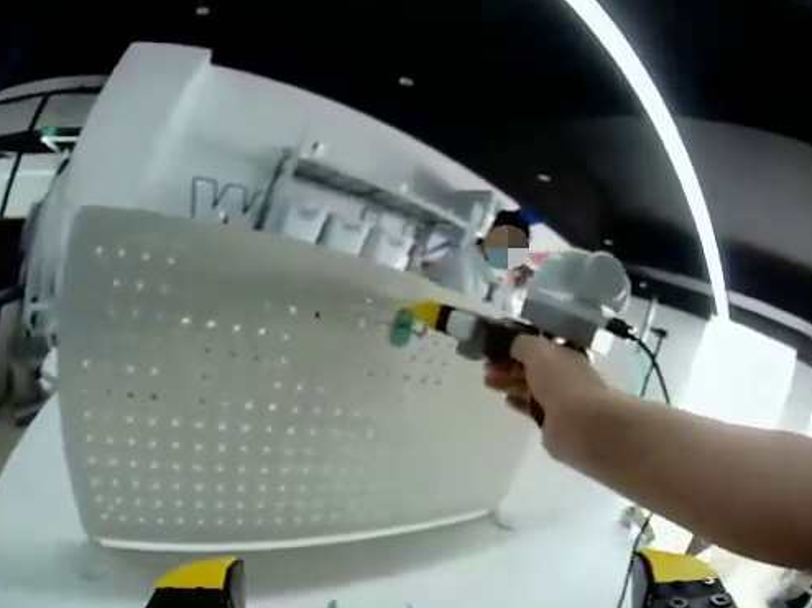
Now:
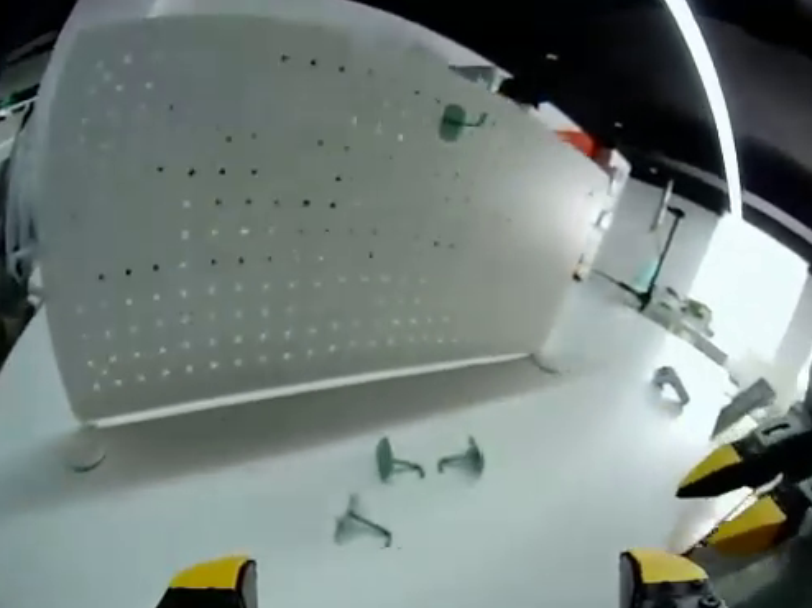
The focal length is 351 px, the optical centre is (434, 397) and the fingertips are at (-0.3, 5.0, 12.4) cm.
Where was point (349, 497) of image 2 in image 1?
out of view
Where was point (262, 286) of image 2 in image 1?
[240, 449]
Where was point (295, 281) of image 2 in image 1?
[268, 448]
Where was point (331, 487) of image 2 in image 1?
out of view
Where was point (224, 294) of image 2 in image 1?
[208, 452]
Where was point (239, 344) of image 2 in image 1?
[220, 492]
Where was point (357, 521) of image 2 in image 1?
out of view
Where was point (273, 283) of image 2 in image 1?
[249, 447]
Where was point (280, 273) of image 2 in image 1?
[255, 440]
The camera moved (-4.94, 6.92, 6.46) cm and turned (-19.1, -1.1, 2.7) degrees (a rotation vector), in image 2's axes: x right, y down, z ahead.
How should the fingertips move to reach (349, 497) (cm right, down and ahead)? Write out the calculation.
Same point in image 1: out of view, so can't triangulate
Depth ≈ 28.0 cm
Right of the camera ≈ -7.1 cm
Down from the camera ≈ 8.4 cm
Offset = (right, down, depth) - fingertips = (-7.1, 8.4, 28.0) - (-0.3, 5.0, 12.4) = (-6.8, 3.4, 15.6) cm
Is that point where the fingertips would close? no
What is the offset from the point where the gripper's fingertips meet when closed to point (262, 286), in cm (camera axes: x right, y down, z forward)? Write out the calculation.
Same point in image 1: (240, 449)
Lens distortion: too large to triangulate
Depth ≈ 27.6 cm
Right of the camera ≈ -15.4 cm
Down from the camera ≈ -9.9 cm
Offset = (right, down, depth) - fingertips = (-15.4, -9.9, 27.6) - (-0.3, 5.0, 12.4) = (-15.1, -14.9, 15.2) cm
Is that point where the fingertips would close? no
